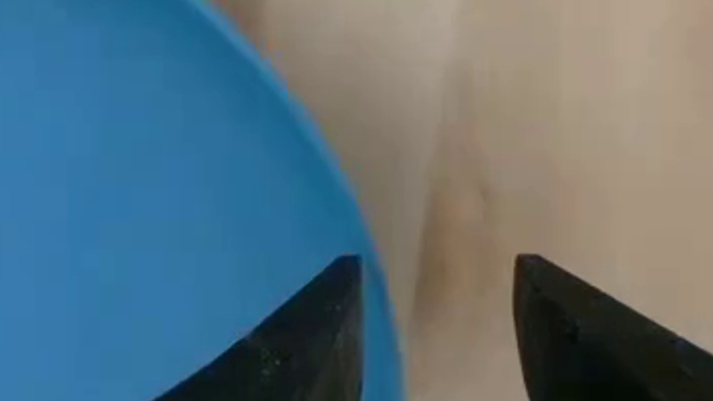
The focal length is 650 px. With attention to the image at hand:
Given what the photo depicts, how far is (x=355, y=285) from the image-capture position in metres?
0.093

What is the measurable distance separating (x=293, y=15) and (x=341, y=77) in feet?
0.054

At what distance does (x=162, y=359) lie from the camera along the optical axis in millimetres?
144

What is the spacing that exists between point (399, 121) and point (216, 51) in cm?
4.0

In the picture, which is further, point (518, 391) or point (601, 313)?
point (518, 391)

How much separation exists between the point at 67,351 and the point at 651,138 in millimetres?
134

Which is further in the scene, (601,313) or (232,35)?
(232,35)

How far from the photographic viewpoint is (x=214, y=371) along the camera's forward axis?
0.068m

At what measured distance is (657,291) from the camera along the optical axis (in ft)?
0.456

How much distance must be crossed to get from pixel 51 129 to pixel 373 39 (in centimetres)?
7.0

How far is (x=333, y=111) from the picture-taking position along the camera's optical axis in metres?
0.137

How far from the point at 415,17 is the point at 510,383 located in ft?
0.269

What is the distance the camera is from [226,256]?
13.9 centimetres

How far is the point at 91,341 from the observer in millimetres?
145

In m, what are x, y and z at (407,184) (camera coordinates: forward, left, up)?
(0.138, -0.011, 0.004)

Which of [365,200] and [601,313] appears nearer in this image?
[601,313]

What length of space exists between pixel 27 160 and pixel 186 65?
40 millimetres

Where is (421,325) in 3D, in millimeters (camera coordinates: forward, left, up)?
(143, -14, -27)

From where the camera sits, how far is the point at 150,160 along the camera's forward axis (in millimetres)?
138

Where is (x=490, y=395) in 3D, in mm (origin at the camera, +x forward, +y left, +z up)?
(144, -30, -43)

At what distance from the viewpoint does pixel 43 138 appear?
13.8 cm
